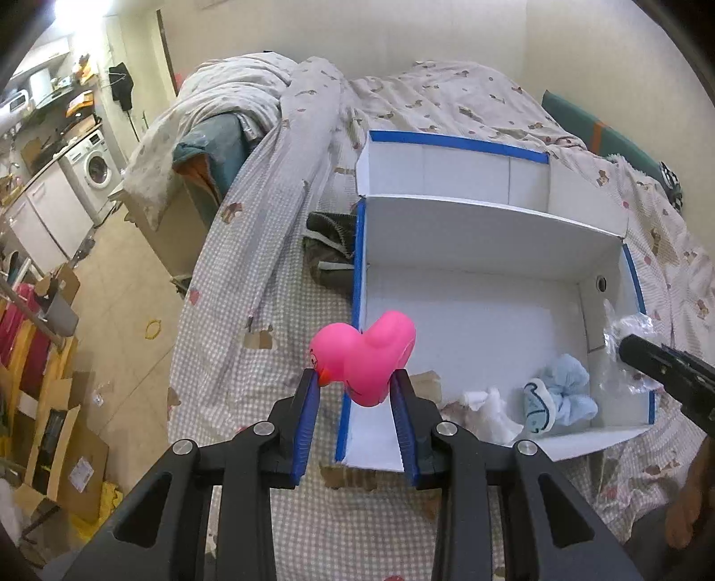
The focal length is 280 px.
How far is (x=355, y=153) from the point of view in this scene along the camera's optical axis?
640 millimetres

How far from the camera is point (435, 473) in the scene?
0.064m

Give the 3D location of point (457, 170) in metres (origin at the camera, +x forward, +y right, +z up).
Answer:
(0.409, 0.177, 0.228)

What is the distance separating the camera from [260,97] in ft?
1.796

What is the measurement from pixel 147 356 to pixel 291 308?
96.3cm

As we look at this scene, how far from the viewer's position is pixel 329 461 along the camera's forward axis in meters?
0.247

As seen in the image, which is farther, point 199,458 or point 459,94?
point 459,94

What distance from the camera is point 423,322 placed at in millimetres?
322

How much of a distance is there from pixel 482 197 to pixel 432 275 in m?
0.211

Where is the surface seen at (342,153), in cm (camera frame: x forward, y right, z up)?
(63.0, -3.0, 38.3)

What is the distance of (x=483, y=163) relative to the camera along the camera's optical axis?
15.66 inches

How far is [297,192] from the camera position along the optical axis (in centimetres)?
46.0

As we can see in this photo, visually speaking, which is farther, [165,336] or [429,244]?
[165,336]

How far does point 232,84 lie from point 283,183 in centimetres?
48.5

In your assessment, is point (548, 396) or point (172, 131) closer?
point (548, 396)

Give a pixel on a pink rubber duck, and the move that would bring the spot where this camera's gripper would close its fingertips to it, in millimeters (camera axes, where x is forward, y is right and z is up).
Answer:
[364, 362], offset (-20, 4, 11)

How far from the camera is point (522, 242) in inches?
10.48

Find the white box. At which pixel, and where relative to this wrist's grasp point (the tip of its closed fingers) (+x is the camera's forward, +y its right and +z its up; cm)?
[469,233], offset (13.9, 12.3, 11.0)

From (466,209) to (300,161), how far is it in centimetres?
38.8

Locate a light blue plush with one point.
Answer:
[565, 393]
